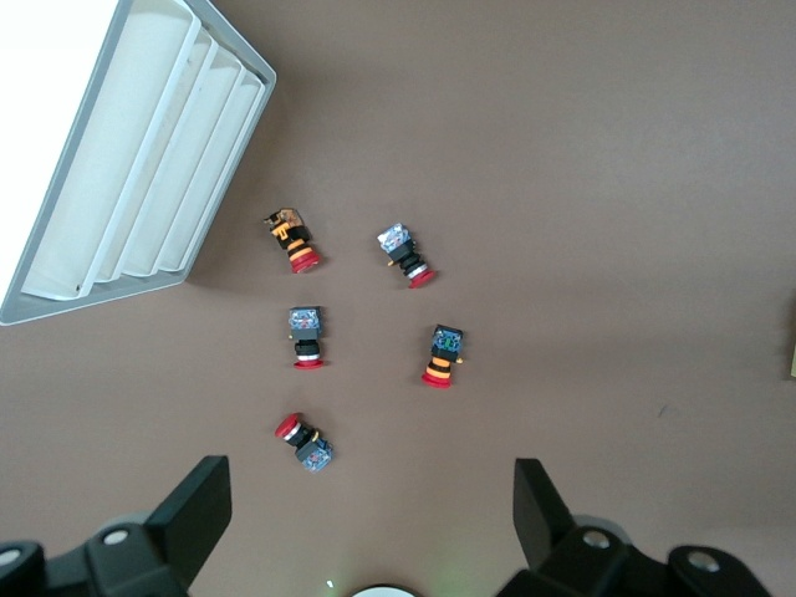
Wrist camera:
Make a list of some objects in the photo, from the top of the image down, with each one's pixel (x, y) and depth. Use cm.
- white plastic tray: [187, 72], 41.8 cm
- white plastic tray: [224, 149], 55.8 cm
- white plastic tray: [168, 190], 49.1 cm
- small toy figurine: [286, 225], 57.9 cm
- small toy figurine: [397, 241], 58.4 cm
- white plastic tray: [71, 251], 38.9 cm
- small toy figurine: [305, 323], 60.5 cm
- small toy figurine: [447, 341], 60.0 cm
- small toy figurine: [314, 452], 63.7 cm

